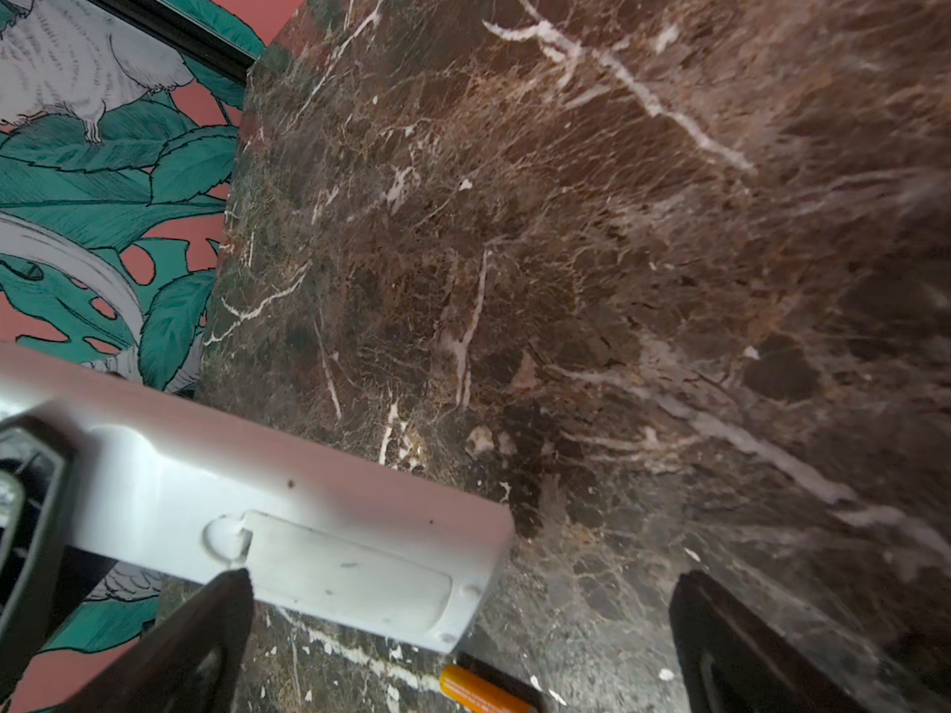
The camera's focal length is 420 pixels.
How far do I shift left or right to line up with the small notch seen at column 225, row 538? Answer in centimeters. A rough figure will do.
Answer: left: 6 cm
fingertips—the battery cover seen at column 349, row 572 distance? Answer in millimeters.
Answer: 39 mm
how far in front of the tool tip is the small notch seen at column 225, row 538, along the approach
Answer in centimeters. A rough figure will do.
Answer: 2 cm
